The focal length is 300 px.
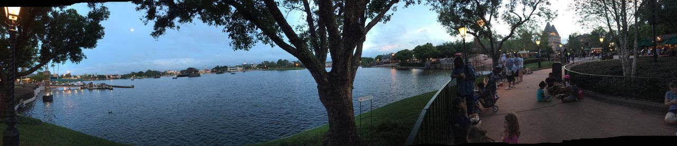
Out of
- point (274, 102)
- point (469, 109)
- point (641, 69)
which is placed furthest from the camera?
point (274, 102)

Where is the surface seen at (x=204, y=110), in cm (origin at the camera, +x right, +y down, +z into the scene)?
(-1374, 384, 3050)

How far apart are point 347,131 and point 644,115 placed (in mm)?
7781

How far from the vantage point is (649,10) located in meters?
14.4

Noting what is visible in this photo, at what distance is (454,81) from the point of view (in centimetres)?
838

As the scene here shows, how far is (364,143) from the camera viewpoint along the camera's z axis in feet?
32.5

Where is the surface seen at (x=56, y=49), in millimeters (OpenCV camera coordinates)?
(-15651, -1308, 16469)

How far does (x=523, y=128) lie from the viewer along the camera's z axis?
6883 mm

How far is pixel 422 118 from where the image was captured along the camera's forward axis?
3.37 metres

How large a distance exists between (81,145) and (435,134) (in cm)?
1575

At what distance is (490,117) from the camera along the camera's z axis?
8.29 meters

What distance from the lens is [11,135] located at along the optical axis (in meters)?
8.07

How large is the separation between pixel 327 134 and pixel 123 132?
17.4 metres

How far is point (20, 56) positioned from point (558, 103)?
2442cm

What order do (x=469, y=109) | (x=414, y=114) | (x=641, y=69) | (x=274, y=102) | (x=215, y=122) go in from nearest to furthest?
(x=469, y=109), (x=414, y=114), (x=641, y=69), (x=215, y=122), (x=274, y=102)

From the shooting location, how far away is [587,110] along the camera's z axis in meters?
8.45

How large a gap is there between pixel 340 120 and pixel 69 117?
36003mm

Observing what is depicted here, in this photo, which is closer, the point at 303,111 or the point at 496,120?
the point at 496,120

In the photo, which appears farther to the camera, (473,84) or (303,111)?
(303,111)

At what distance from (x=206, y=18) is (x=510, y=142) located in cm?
851

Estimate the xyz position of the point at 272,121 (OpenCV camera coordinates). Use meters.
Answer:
(-4.62, 3.37, 20.64)

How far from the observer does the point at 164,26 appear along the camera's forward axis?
9727 millimetres

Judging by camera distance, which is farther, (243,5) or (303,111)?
(303,111)
